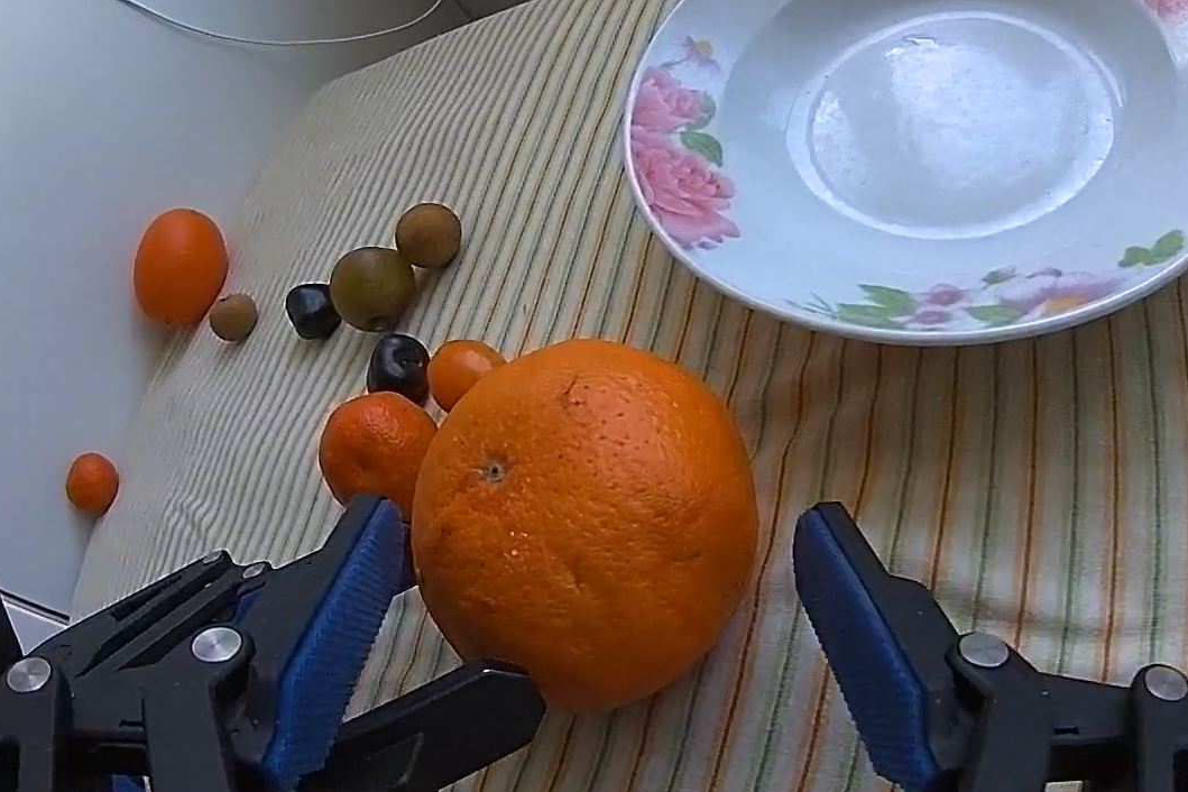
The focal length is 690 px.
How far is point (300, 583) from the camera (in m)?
0.09
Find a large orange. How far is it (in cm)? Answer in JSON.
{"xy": [582, 510], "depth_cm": 10.7}
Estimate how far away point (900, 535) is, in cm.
12.3
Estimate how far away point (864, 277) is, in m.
0.14
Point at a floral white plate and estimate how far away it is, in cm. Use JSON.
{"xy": [950, 106], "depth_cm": 16.4}
